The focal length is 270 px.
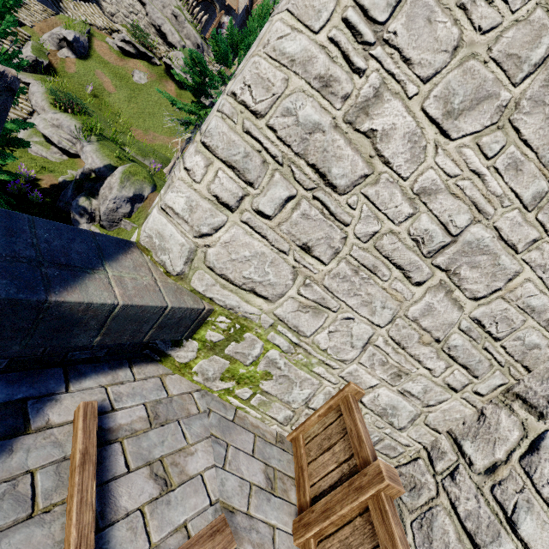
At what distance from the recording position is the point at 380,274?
2840mm

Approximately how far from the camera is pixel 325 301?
296 centimetres

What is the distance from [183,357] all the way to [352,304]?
204 cm

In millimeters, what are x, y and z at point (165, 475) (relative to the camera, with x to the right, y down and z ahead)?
(-960, 1766, 2410)

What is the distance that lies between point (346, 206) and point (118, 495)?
3.01 metres

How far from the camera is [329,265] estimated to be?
2799mm

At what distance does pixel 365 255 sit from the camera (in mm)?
2762

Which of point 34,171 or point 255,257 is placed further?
point 34,171

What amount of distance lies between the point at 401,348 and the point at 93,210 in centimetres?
1333

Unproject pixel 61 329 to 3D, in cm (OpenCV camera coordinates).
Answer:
(-154, 40, 198)

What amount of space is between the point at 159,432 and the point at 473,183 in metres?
3.76

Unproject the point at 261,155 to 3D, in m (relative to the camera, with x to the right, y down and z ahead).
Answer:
(-0.12, -1.04, 2.40)

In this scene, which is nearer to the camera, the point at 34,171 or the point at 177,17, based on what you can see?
the point at 34,171

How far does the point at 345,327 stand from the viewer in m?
3.08

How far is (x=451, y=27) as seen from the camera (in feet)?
6.82

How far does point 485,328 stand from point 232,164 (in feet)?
10.7

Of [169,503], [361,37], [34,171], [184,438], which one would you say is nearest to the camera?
[361,37]

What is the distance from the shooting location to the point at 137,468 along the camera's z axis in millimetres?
2311

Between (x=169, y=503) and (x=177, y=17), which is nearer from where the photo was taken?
(x=169, y=503)

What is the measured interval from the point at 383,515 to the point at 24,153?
1888cm

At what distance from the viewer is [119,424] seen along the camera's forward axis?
247 centimetres

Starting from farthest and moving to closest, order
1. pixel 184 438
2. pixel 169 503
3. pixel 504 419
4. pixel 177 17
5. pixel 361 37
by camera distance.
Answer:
pixel 177 17 → pixel 504 419 → pixel 184 438 → pixel 169 503 → pixel 361 37

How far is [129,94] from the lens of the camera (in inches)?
812
